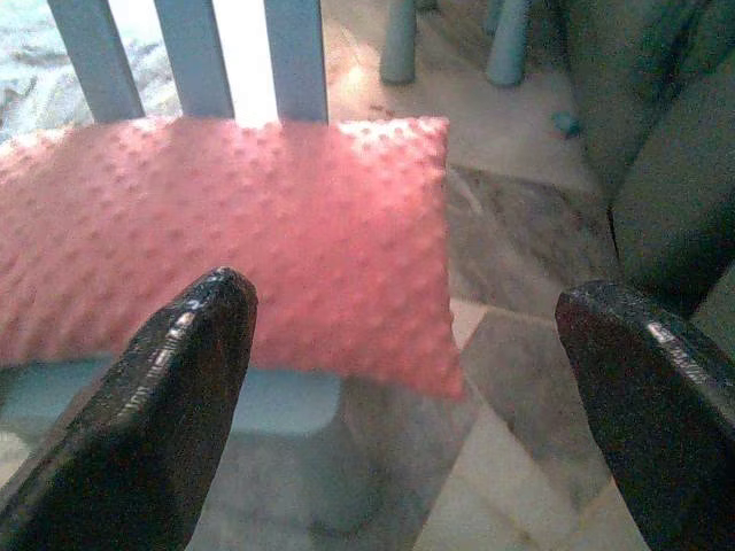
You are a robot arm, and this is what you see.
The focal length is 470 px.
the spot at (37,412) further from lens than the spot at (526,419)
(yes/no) No.
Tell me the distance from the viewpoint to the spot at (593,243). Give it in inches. 31.6 in.
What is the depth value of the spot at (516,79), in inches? 42.3 in.
